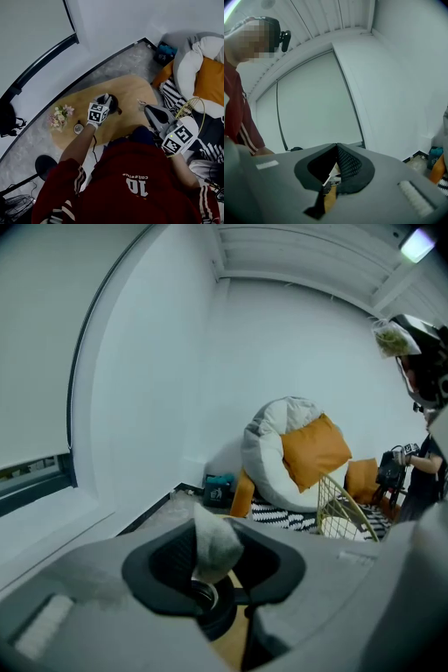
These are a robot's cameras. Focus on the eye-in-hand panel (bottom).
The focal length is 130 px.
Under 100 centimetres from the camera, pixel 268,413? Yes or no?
yes
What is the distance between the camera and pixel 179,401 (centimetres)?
about 102.9 centimetres
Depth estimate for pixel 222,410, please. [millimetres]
about 1314 millimetres
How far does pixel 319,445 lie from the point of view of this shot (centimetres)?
about 79.8 centimetres
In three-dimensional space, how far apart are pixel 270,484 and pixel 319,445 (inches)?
about 17.8 inches
